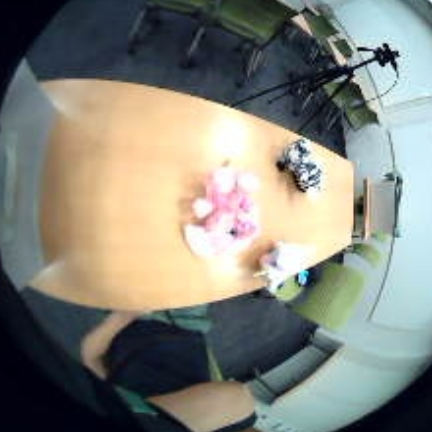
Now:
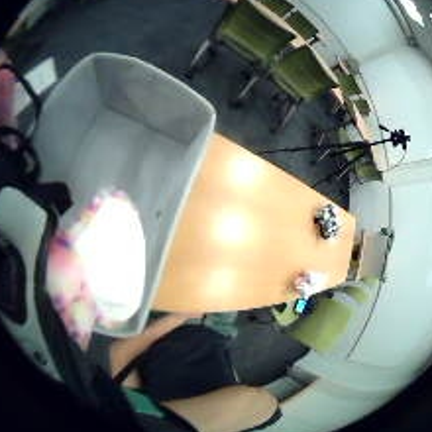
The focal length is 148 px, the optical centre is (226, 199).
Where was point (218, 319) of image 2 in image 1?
[181, 312]
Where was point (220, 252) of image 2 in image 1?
[127, 215]
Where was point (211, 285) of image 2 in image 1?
[122, 263]
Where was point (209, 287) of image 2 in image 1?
[120, 266]
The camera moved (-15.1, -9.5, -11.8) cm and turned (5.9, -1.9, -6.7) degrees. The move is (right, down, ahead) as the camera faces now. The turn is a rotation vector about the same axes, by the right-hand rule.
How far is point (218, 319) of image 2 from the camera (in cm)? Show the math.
Match in image 1: (181, 312)
Lens distortion: too large to triangulate
Depth ≈ 52.5 cm
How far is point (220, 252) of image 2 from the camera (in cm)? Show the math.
Match in image 1: (127, 215)
Lens distortion: too large to triangulate
Depth ≈ 34.2 cm
